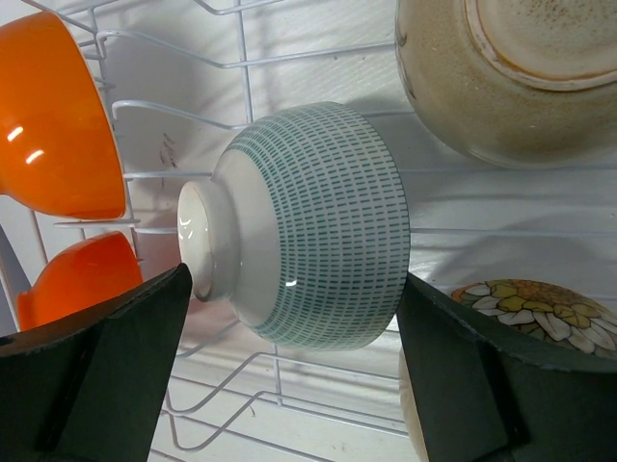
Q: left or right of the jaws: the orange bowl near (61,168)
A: Left
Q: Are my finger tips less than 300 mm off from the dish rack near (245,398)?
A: Yes
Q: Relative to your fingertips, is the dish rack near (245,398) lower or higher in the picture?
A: Lower
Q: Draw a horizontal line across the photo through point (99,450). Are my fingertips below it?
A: No
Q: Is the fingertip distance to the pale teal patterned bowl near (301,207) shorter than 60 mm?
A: Yes
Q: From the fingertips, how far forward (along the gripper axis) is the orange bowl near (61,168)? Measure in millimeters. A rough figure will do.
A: ~61 mm
